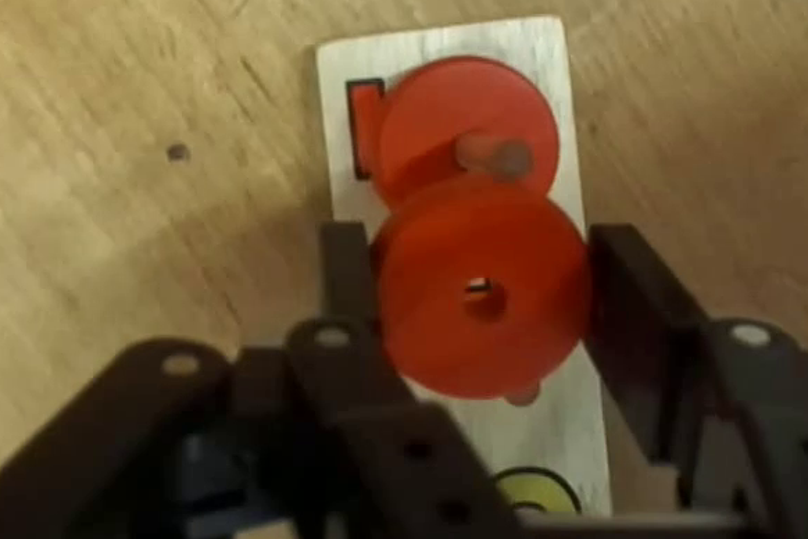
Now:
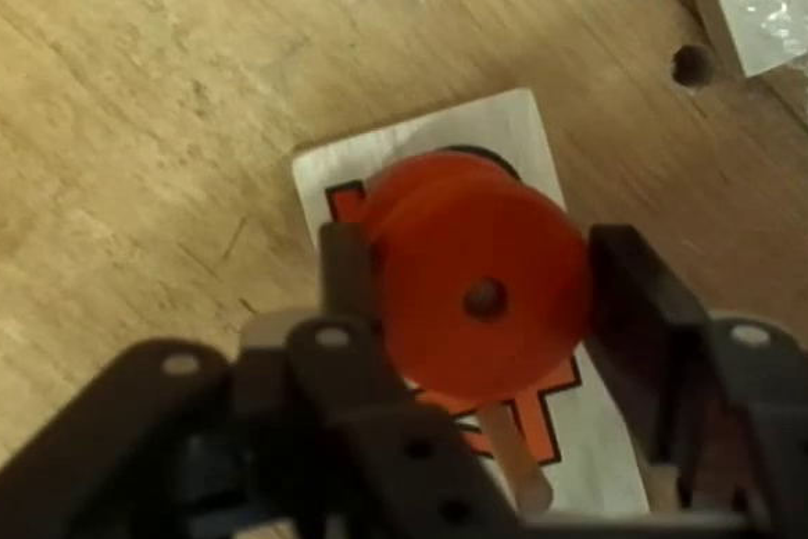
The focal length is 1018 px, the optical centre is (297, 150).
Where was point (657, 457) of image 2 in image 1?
on the gripper
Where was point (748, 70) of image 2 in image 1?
out of view
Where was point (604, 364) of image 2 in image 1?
on the gripper
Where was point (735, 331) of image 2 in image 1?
on the gripper
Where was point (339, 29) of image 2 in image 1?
out of view
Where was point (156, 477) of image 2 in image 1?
on the gripper
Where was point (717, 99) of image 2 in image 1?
out of view
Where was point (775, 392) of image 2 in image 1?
on the gripper
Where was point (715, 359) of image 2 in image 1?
on the gripper
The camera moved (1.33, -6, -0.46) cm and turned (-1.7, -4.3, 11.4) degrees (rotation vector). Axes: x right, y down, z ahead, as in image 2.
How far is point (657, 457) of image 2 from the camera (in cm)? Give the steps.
Same point in image 1: it moves with the camera, so can't triangulate
Estimated depth ≈ 14.0 cm
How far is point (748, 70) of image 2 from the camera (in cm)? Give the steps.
Same point in image 1: out of view, so can't triangulate
Estimated depth ≈ 20.9 cm
